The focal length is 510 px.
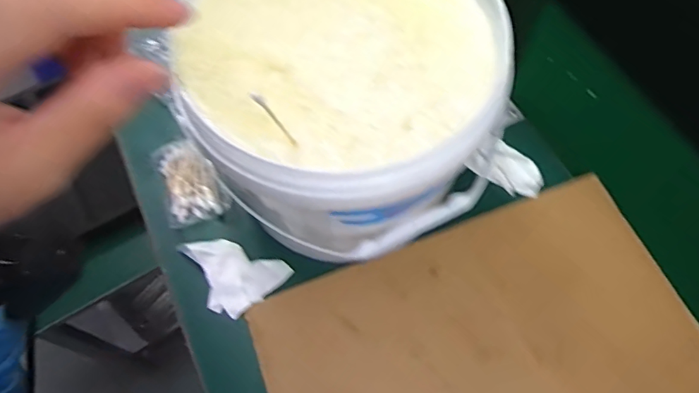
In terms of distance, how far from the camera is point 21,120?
158 mm

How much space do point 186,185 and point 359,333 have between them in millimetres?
217

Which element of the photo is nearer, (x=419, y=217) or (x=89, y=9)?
(x=89, y=9)

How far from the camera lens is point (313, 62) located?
13.74 inches

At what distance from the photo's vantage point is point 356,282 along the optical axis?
445 mm

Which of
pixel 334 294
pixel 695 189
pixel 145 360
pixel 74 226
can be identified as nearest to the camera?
pixel 334 294

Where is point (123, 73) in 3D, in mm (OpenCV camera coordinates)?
(-73, -40, 162)

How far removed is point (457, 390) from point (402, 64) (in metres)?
0.259

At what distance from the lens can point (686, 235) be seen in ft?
1.776

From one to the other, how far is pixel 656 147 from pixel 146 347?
1057 millimetres

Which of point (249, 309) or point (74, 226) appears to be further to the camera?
point (74, 226)

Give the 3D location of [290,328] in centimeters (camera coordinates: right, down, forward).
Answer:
(-5.0, 11.2, 42.9)

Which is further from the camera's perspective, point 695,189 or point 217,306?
point 695,189

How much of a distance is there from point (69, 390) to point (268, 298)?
2.897 feet

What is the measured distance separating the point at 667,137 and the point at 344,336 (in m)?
0.452

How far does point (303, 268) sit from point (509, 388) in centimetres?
19.9

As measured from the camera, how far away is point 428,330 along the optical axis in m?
0.427

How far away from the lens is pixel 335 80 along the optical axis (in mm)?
343

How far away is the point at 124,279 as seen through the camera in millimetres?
731

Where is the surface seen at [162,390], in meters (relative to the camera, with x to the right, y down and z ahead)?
(-0.433, 0.449, 1.166)

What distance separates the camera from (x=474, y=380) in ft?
1.344

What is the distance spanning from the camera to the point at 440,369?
414 mm

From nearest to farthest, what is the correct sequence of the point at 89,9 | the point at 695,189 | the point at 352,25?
the point at 89,9 < the point at 352,25 < the point at 695,189
